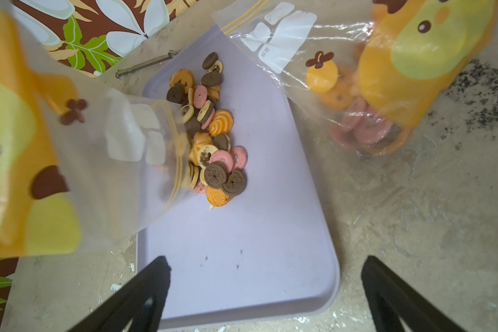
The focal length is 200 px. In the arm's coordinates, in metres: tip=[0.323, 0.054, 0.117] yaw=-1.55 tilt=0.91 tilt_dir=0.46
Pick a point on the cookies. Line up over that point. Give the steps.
Cookies: at (213, 131)
Where the gripper would land: (318, 249)
Error right in the picture ≈ -0.126 m
Error up in the picture ≈ 0.132 m
Picture right, in the arm's axes = (cos(yaw), sin(yaw)) = (cos(-1.55), sin(-1.55)) = (0.021, -1.000)
Picture up, in the arm's axes = (-sin(yaw), cos(yaw)) = (1.000, 0.021)
Move = error right × picture right + error up × picture up = -0.126 × (0.021, -1.000) + 0.132 × (1.000, 0.021) = (0.129, 0.129) m
New position = tip + move = (0.323, 0.054) + (0.129, 0.129) = (0.452, 0.183) m
Distance to move = √(0.129² + 0.129²) = 0.182 m
Lined up to begin with (within 0.02 m)? 0.182 ≥ 0.02, so no
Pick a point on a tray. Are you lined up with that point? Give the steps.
Tray: at (243, 238)
Where the gripper would land: (318, 249)
Error right in the picture ≈ -0.083 m
Error up in the picture ≈ 0.007 m
Picture right, in the arm's axes = (cos(yaw), sin(yaw)) = (cos(-1.55), sin(-1.55)) = (0.021, -1.000)
Picture up, in the arm's axes = (-sin(yaw), cos(yaw)) = (1.000, 0.021)
Move = error right × picture right + error up × picture up = -0.083 × (0.021, -1.000) + 0.007 × (1.000, 0.021) = (0.005, 0.083) m
New position = tip + move = (0.323, 0.054) + (0.005, 0.083) = (0.328, 0.137) m
Distance to move = √(0.005² + 0.083²) = 0.083 m
Lined up (within 0.02 m)? 0.083 ≥ 0.02, so no
